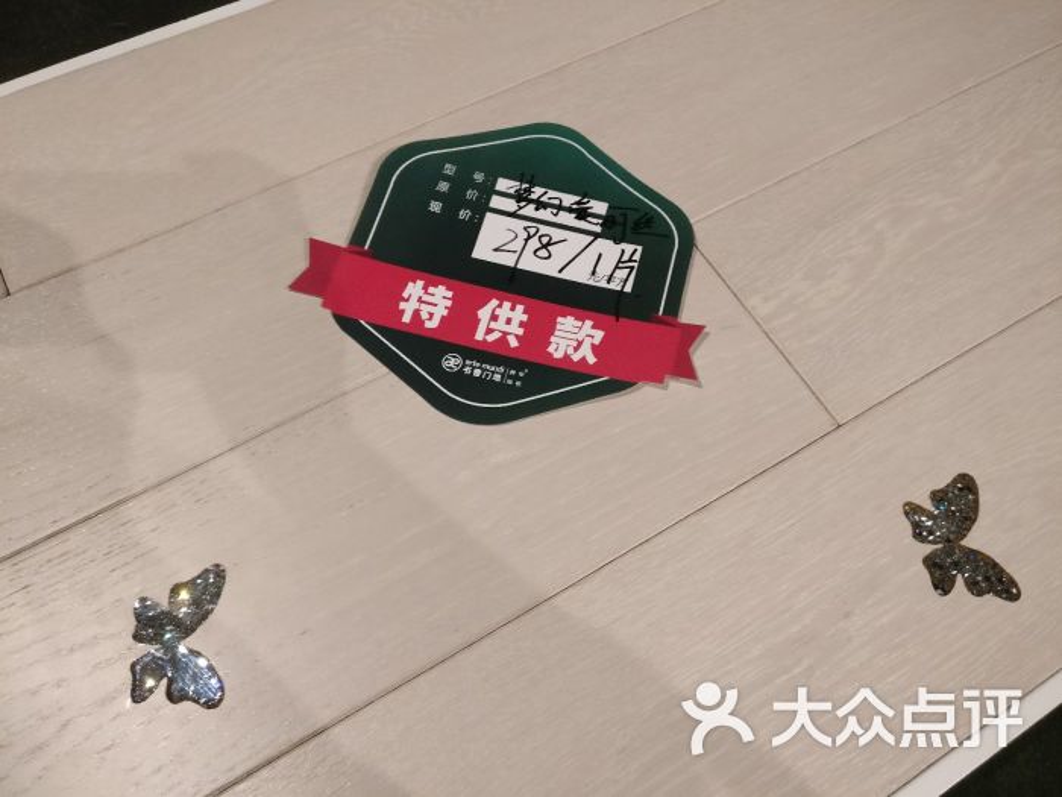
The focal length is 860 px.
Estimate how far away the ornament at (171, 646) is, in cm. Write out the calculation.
Edge pixels: (212, 564), (210, 710)
True size ~ 8.3 cm
Apparent size = sqrt((212 - 210)**2 + (710 - 564)**2) = 146 px
Distance = focal length * true size / apparent size = 860 * 8.3 / 146 = 48.9 cm
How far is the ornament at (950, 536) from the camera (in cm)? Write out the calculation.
Edge pixels: (960, 472), (1012, 602)
True size ~ 8.6 cm
Apparent size = sqrt((1012 - 960)**2 + (602 - 472)**2) = 140 px
Distance = focal length * true size / apparent size = 860 * 8.6 / 140 = 52.8 cm
